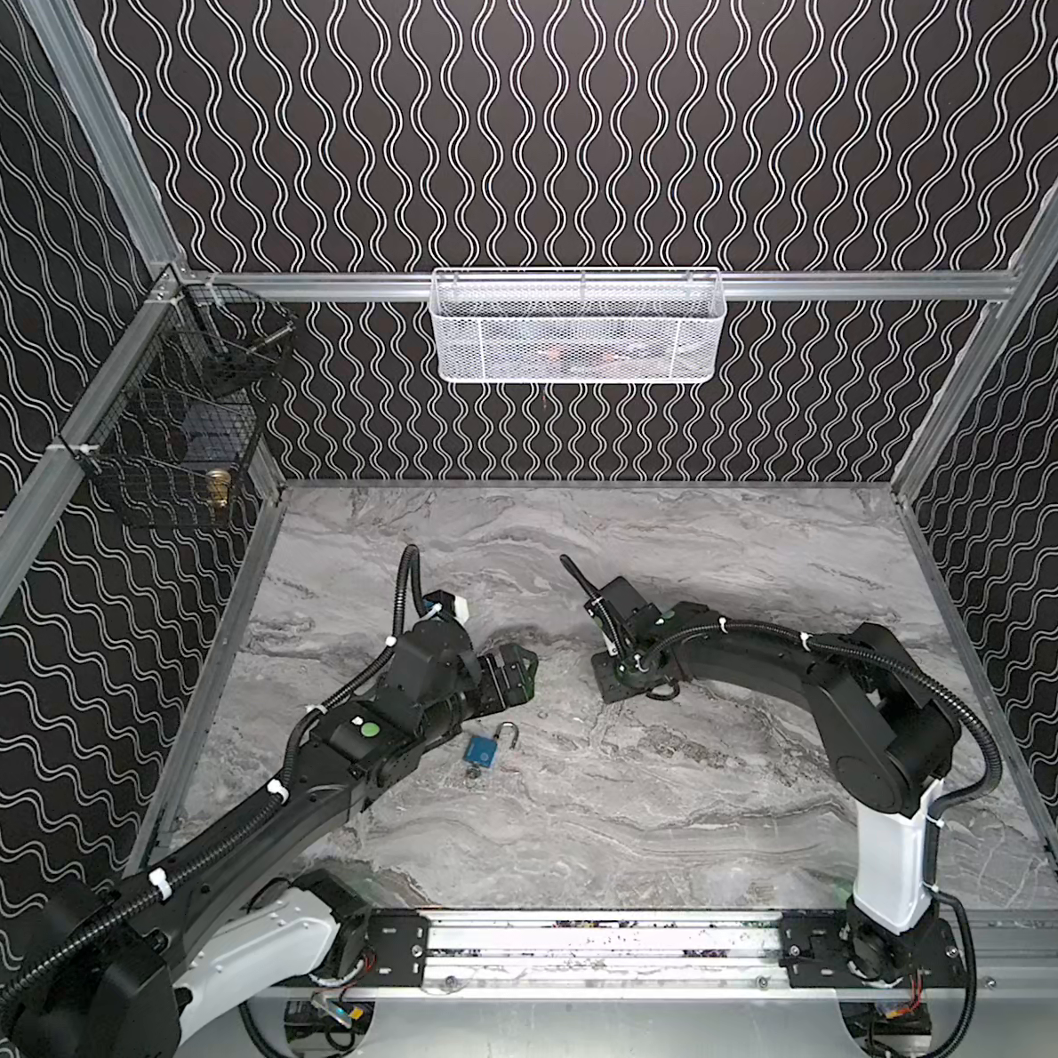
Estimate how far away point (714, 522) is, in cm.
117.4
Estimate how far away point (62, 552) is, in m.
0.737
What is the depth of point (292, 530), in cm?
116.3
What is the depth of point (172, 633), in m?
0.957
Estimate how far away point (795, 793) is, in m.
0.876
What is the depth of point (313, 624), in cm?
104.0
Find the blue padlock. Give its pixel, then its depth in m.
(481, 751), 0.902 m
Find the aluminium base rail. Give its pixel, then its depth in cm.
(415, 954), 75.1 cm
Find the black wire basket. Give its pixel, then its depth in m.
(173, 444), 0.945 m
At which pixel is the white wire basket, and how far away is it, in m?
(657, 332), 0.958 m
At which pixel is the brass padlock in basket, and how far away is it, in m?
(220, 479), 0.826 m
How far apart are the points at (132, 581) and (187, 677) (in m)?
0.203
